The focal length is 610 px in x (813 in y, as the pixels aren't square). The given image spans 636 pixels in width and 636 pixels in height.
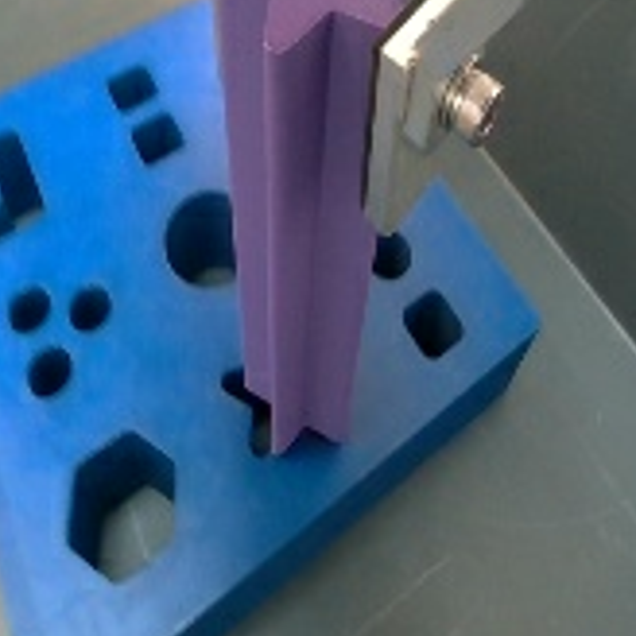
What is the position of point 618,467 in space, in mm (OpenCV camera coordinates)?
(143, 53, 301)

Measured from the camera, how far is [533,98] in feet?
1.11

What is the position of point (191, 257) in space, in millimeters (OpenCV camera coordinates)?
(-65, -24, 310)

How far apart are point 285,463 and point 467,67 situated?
0.15 m

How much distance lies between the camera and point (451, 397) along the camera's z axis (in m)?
0.25

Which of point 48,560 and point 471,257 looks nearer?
point 48,560

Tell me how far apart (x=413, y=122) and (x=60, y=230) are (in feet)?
0.69

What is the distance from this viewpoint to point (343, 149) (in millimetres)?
135

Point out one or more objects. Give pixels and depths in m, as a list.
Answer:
- bar (300, 219): 0.147 m

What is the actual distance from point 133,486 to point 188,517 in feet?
0.18

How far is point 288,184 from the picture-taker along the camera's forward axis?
0.14 m

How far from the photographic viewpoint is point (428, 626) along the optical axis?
26.6 centimetres

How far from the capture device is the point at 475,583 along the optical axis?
0.900ft

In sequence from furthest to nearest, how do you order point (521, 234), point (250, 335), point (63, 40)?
point (63, 40) > point (521, 234) > point (250, 335)

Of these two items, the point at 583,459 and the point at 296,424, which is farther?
the point at 583,459

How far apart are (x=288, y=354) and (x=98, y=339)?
107 millimetres

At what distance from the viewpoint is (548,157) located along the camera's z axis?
1.118 ft

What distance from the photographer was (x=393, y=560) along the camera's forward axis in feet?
0.90
